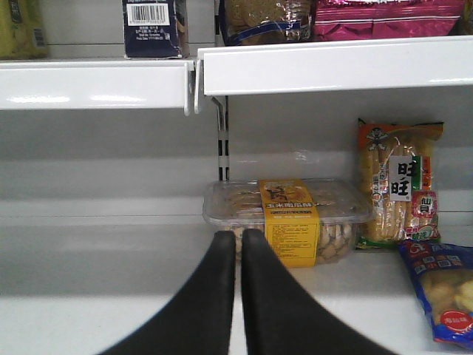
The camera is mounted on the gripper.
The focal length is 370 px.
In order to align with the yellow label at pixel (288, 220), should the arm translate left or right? right
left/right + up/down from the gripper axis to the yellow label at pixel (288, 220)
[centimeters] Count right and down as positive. 7.4, 17.6
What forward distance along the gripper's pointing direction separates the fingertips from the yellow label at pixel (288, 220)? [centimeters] 33.3
